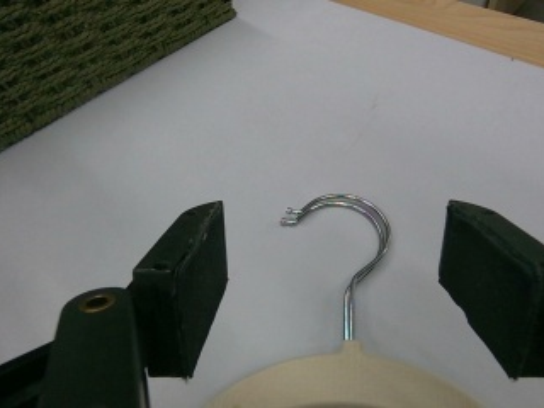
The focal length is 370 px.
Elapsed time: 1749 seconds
(1) The metal hook seen at (383, 238) from pixel (311, 22), distance?
Solution: A straight line from the metal hook seen at (383, 238) to pixel (311, 22) would be 21.8 cm long.
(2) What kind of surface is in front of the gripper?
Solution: It is a plain, smooth white surface.
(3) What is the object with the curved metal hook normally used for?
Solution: Hanging up clothes
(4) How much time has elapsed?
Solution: 1749 seconds
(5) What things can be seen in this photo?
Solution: A pale hanger with a metal hook, a green woven object, a strip of light wood and the dark gripper jaws are in view.
(6) Please verify whether the lens is less than 44 cm from the metal hook seen at (383, 238). (Y/N)
Solution: Y
